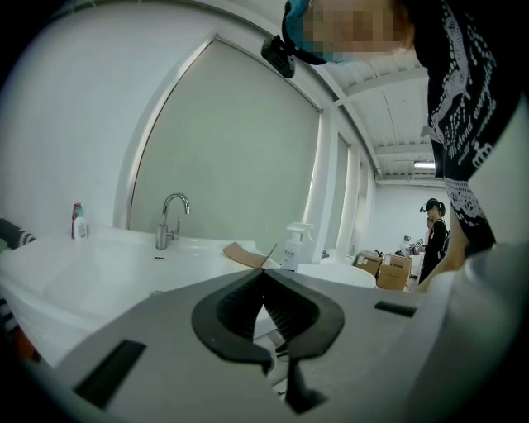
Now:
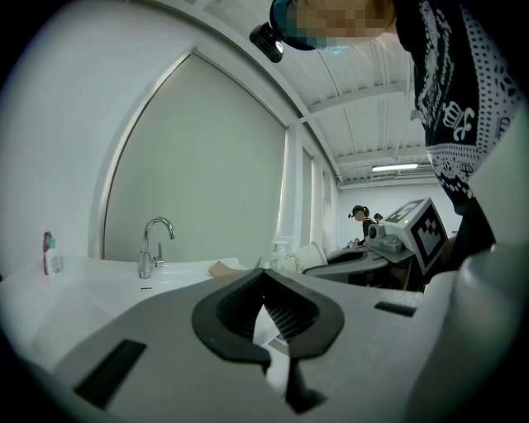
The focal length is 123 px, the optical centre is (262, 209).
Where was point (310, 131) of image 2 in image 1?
[347, 116]
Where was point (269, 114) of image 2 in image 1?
[301, 96]
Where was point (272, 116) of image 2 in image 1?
[304, 99]
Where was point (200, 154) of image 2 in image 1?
[225, 136]
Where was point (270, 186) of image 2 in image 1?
[300, 172]
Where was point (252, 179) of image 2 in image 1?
[280, 164]
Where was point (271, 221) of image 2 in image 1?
[297, 210]
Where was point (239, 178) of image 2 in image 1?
[265, 162]
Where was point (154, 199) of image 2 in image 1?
[179, 179]
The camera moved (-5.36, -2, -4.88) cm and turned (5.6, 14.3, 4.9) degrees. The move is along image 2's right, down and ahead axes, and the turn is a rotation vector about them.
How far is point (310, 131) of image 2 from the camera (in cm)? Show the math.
Same point in image 1: (347, 116)
Lens distortion: too large to triangulate
Depth by eye ~ 212.9 cm
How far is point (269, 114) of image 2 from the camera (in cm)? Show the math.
Same point in image 1: (301, 96)
Lens distortion: too large to triangulate
Depth by eye ~ 155.9 cm
